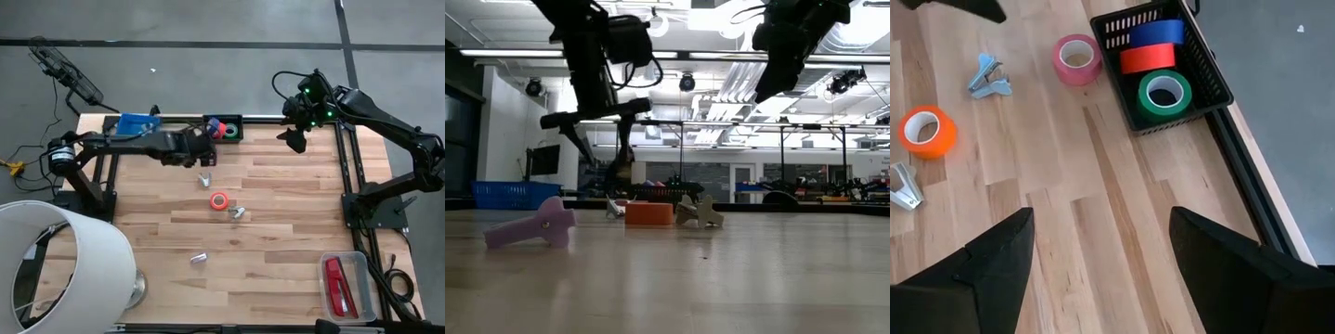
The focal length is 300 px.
Query: quick check: the silvery metal staple remover @ <910, 196> left or right of the tool tip
Result: Left
Query: How far to the left or right of where the gripper is pointing is the orange tape roll @ <927, 131>, in mm?
Result: 201 millimeters left
Query: how far ahead of the gripper tips is the orange tape roll @ <927, 131> along its axis
I need it in mm.
Result: Approx. 273 millimeters
Query: What is the projected distance from the fingertips to the silvery metal staple remover @ <910, 196> along the approach direction, in mm?
Result: Approx. 209 millimeters
